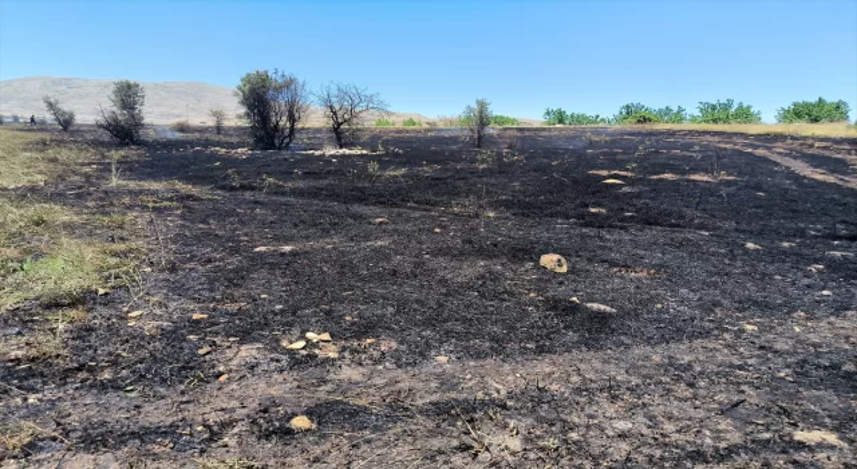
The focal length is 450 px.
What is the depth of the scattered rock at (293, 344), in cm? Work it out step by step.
Edge pixels: (284, 347), (306, 342)
Real size ≈ 15.2 cm
Apparent size = √((306 − 284)² + (347 − 342)²) = 23 px
Distance from the camera = focal length × real size ÷ apparent size = 450 × 15.2 ÷ 23 = 297.4 cm
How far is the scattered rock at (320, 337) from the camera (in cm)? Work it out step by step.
Edge pixels: (304, 336), (331, 337)
Real size ≈ 18.2 cm
Apparent size = √((331 − 304)² + (337 − 336)²) = 27 px
Distance from the camera = focal length × real size ÷ apparent size = 450 × 18.2 ÷ 27 = 303.3 cm
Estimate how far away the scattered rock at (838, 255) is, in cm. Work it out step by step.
Edge pixels: (824, 253), (856, 255)
Real size ≈ 37.5 cm
Apparent size = √((856 − 824)² + (255 − 253)²) = 32 px
Distance from the camera = focal length × real size ÷ apparent size = 450 × 37.5 ÷ 32 = 527.3 cm
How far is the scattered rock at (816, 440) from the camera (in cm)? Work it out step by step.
Edge pixels: (792, 438), (846, 443)
Real size ≈ 25.0 cm
Apparent size = √((846 − 792)² + (443 − 438)²) = 54 px
Distance from the camera = focal length × real size ÷ apparent size = 450 × 25.0 ÷ 54 = 208.3 cm
